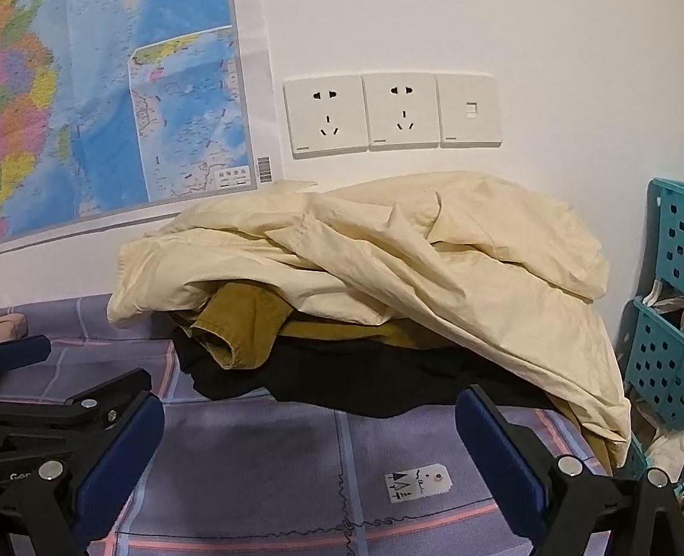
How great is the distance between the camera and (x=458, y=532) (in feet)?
0.543

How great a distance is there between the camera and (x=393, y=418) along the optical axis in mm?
246

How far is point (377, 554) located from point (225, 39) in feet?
1.550

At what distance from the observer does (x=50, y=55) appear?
283 millimetres

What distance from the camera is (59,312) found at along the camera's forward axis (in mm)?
374

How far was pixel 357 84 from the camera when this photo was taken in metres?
0.351

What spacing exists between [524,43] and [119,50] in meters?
0.487

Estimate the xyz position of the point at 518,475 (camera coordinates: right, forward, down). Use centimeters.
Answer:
(4.4, 7.1, 4.6)

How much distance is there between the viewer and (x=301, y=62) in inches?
13.72

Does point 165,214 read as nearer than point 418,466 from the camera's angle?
No

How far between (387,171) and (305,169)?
83 mm

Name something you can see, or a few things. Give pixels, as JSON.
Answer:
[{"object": "care label", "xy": [417, 484]}, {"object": "cream garment", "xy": [382, 275]}]

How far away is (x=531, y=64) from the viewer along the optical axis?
1.128 feet

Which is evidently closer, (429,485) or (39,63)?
(429,485)

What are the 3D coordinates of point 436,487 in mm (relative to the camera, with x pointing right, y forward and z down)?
(61, 193, 127)

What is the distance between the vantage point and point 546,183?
34.8 cm

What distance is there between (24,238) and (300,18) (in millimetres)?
466
